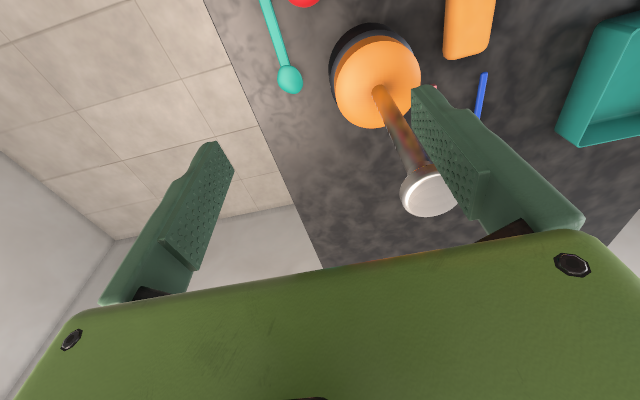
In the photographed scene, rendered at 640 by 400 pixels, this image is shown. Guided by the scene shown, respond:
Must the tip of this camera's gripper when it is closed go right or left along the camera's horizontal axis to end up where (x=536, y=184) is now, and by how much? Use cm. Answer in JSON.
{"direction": "right", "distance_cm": 6.0}

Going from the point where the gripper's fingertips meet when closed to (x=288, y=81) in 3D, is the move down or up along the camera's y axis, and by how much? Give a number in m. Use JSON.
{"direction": "up", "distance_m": 0.148}

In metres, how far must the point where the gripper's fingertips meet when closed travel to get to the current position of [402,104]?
0.247

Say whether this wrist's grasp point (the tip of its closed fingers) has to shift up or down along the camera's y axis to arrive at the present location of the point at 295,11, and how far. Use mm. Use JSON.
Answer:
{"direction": "up", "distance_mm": 220}

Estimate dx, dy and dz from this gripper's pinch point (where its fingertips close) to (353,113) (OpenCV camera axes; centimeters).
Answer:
(4.9, -8.1, 20.6)

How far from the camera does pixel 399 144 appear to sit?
0.226 m

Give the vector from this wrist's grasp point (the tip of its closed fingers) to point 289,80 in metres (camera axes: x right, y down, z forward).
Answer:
(-0.044, -0.149, 0.257)

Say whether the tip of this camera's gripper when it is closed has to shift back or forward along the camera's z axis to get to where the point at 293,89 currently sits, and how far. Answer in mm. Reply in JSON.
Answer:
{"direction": "forward", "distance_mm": 267}

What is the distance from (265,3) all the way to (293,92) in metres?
0.118

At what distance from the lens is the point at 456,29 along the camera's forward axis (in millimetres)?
344

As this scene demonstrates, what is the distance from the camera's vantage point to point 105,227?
1.948 m

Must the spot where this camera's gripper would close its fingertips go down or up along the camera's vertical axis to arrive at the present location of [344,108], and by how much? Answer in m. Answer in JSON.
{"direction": "up", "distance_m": 0.087}

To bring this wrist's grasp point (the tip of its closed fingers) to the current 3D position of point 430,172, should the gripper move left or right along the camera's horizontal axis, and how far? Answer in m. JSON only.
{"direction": "right", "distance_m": 0.076}

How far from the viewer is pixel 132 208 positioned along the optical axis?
5.976 ft

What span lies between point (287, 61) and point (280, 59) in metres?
0.011

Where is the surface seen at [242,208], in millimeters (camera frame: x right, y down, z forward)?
(-558, 61, 1851)

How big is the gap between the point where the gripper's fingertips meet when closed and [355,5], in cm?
31.0

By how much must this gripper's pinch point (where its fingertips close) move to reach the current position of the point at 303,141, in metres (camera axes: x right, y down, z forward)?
(-0.028, -0.074, 0.343)

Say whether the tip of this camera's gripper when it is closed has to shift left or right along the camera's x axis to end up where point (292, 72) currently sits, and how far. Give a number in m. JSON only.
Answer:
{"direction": "left", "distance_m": 0.038}
